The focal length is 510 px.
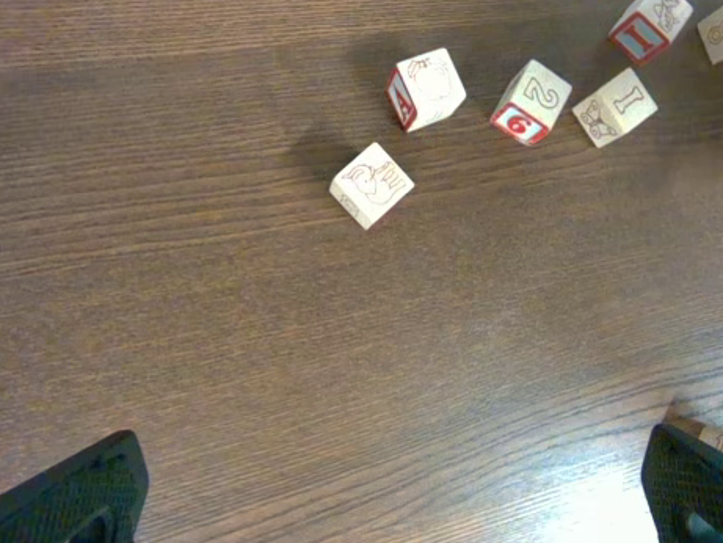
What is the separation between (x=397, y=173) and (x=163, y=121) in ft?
0.423

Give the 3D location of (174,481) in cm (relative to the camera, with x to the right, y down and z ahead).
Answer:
(-9.4, 10.6, 26.3)

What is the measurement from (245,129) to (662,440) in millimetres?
257

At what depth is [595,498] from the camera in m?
0.295

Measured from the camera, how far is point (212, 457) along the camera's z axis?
267 millimetres

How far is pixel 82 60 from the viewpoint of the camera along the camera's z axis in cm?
27.8

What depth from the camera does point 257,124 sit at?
289mm

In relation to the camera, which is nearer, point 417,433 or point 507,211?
point 417,433

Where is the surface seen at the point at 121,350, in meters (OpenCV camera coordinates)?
(-0.121, 0.040, 0.266)

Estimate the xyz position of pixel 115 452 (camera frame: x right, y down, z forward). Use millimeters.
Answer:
(-41, 30, 88)

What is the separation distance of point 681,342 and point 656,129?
14.3cm

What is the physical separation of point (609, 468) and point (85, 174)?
34.0 centimetres

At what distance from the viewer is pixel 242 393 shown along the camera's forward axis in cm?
27.2

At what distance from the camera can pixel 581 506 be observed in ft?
0.961

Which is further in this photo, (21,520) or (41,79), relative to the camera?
(41,79)

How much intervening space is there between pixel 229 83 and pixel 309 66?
46 millimetres

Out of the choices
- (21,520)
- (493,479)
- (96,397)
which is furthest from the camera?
(493,479)

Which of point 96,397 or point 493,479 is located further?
point 493,479

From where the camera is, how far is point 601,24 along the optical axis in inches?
12.95

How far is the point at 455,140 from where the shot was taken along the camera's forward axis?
30.5cm

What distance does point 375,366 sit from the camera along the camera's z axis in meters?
0.284

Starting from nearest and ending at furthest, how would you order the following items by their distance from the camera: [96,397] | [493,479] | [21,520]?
[21,520] < [96,397] < [493,479]

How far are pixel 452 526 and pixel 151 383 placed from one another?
180mm
